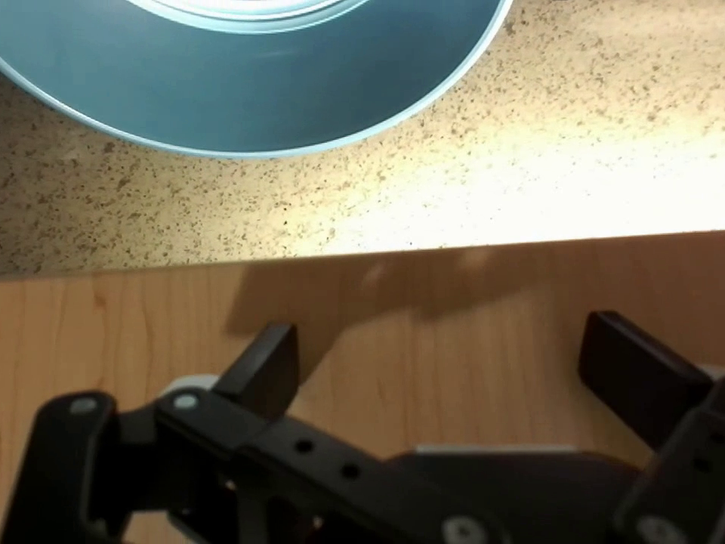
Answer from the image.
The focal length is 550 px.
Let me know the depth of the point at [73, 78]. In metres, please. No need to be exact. About 0.33 metres.
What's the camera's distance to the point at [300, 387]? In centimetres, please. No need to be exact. About 16 centimetres.
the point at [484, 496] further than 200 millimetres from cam No.
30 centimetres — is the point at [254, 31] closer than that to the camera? No.
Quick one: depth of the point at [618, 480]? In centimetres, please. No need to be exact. About 9 centimetres.
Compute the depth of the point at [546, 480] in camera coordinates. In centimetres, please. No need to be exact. About 9 centimetres.
